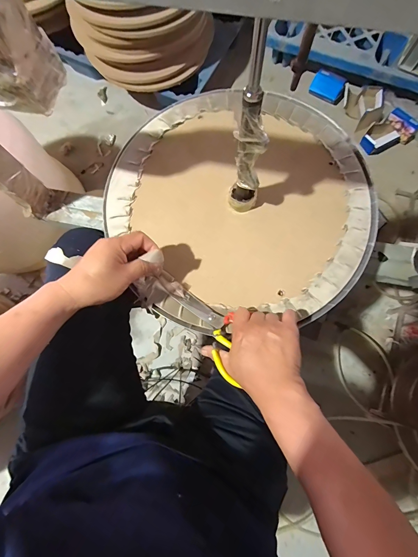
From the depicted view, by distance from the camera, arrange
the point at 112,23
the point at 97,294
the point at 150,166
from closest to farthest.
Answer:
1. the point at 97,294
2. the point at 150,166
3. the point at 112,23

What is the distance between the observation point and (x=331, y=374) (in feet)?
3.086

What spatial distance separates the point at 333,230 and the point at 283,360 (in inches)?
10.26

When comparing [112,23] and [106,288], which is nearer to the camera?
[106,288]

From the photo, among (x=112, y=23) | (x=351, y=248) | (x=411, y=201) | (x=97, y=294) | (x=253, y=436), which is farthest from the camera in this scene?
(x=411, y=201)

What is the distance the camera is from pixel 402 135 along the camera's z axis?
3.760 feet

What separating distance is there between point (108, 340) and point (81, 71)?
1343 mm

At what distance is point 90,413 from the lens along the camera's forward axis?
0.425 meters

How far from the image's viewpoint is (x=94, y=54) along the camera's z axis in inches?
43.55

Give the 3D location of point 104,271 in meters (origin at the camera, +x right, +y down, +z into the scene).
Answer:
(-0.135, -0.010, 0.359)

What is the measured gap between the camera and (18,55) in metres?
0.279

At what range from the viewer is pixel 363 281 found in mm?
1049

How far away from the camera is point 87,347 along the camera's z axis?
1.647ft

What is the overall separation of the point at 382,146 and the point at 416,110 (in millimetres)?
226

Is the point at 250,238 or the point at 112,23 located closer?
the point at 250,238

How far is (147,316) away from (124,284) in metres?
0.667

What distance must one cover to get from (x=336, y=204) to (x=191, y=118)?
32.4 cm

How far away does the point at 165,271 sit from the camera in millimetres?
470

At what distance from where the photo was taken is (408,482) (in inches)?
32.92

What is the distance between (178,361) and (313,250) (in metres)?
0.666

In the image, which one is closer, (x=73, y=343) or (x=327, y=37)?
(x=73, y=343)

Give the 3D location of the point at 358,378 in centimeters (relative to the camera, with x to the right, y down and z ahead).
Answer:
(50.4, 33.8, 94.8)

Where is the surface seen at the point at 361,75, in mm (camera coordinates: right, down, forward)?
(632, -842, 1161)
